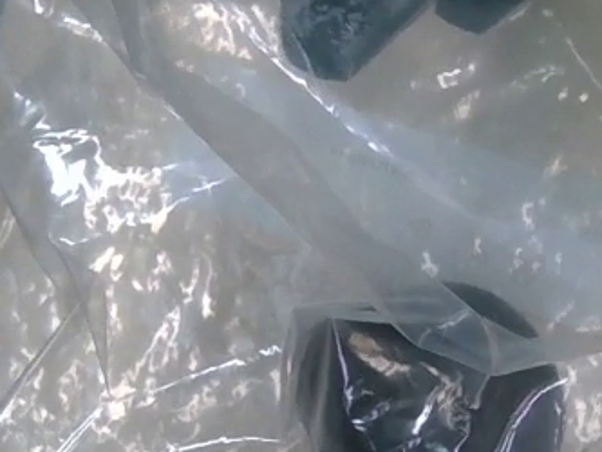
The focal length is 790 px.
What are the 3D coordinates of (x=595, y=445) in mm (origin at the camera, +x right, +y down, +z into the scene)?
(82, 61, 206)

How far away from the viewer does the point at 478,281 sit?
21.2cm

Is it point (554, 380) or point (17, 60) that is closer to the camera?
point (554, 380)

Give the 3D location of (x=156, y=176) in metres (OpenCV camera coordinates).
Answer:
(-0.038, -0.013, 0.226)

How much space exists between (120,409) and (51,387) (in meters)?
0.019

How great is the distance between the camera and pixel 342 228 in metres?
0.218

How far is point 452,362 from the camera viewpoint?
17.5 cm

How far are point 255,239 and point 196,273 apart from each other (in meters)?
0.019

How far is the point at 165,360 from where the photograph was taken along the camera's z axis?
22.0cm

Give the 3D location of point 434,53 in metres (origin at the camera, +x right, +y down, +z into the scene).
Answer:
(0.038, -0.048, 0.222)

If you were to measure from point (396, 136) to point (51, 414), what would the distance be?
120mm

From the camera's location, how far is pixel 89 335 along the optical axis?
0.733 ft

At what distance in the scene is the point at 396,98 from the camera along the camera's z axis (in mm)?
223

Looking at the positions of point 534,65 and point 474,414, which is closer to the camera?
point 474,414

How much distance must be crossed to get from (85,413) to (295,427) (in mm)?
56

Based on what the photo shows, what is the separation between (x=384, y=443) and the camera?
0.172 metres

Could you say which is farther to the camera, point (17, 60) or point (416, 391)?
point (17, 60)

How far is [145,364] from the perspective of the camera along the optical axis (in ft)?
0.724

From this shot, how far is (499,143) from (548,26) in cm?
3.6

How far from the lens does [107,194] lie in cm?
22.7
